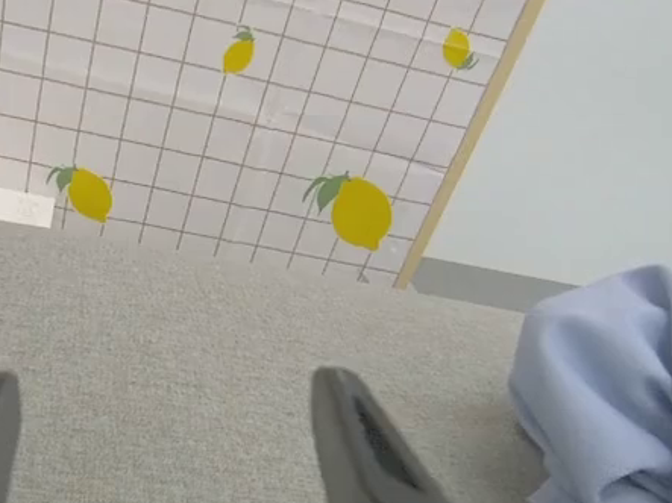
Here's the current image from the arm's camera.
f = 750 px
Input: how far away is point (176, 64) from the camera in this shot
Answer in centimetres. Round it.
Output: 82 cm
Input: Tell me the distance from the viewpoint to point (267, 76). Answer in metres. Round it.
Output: 0.86 m
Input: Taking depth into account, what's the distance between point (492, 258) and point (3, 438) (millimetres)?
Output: 1240 mm
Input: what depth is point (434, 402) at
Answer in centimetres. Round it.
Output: 34 cm
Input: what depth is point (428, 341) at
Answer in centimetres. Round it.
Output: 39 cm
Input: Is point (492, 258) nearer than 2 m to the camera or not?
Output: yes
